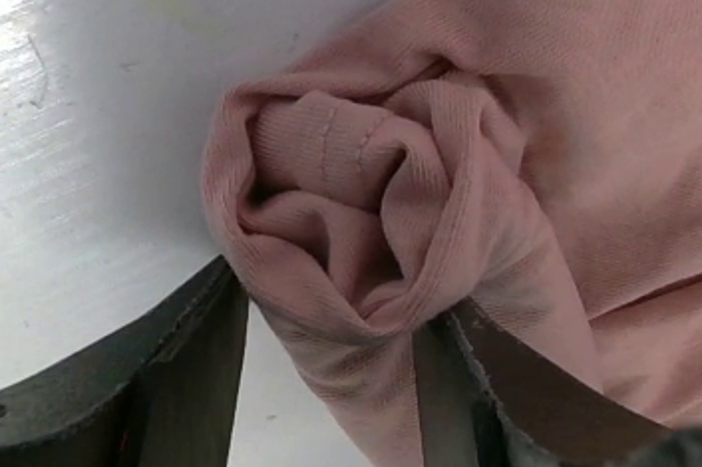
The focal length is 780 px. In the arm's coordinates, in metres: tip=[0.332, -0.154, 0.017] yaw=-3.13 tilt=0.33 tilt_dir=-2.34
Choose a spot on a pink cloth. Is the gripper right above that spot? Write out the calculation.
Pink cloth: pixel (607, 132)
Spot straight below the gripper: (328, 274)
Gap right in the image ≈ 0.051 m
Gap up in the image ≈ 0.027 m
Image right, in the arm's axes = (cos(yaw), sin(yaw)) = (cos(-3.13), sin(-3.13)) = (-1.000, -0.012)
Image up, in the arm's axes = (-sin(yaw), cos(yaw)) = (0.012, -1.000)
Move = gap right × image right + gap up × image up = 0.051 × (-1.000, -0.012) + 0.027 × (0.012, -1.000) = (-0.051, -0.028) m
Target = tip + move = (0.332, -0.154) + (-0.051, -0.028) = (0.281, -0.182) m
Length of the move = √((-0.051)² + (-0.028)²) = 0.058 m
Lined up (within 0.02 m)? 0.058 ≥ 0.02, so no
